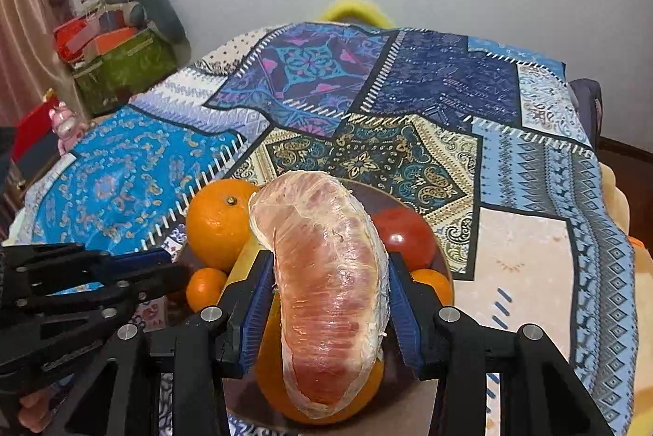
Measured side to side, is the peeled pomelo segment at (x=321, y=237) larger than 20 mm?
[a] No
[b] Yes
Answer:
[b] Yes
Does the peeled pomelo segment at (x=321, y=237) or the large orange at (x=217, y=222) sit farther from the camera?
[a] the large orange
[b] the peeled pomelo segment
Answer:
[a] the large orange
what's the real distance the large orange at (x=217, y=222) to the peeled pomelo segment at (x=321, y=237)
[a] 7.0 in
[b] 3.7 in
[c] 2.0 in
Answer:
[b] 3.7 in
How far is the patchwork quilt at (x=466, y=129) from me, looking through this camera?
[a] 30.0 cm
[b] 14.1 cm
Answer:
[a] 30.0 cm
